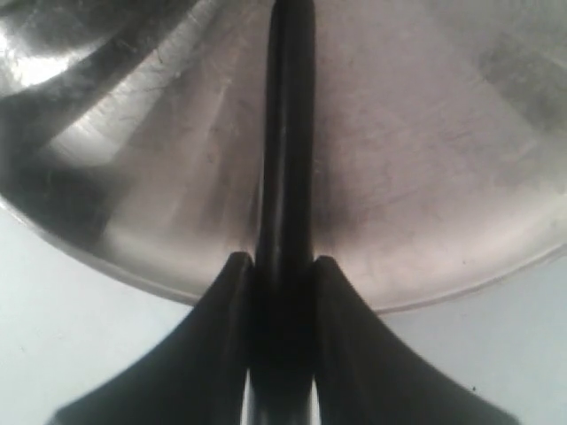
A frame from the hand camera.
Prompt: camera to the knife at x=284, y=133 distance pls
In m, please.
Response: 0.112 meters

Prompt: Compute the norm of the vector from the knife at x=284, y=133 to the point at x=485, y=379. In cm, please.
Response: 10.3 centimeters

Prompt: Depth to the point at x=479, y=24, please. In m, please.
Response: 0.121 meters

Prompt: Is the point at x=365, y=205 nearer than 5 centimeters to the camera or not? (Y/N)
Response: N

